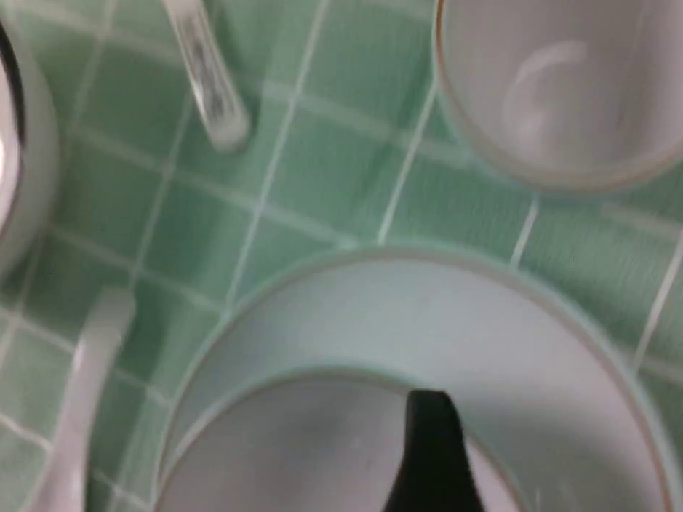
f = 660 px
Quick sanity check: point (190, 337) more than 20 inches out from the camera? nope
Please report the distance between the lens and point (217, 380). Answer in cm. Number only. 23.8
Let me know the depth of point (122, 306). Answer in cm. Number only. 26.1
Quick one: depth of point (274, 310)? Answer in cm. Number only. 23.4
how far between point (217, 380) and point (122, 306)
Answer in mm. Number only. 54
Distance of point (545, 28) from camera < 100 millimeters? nope
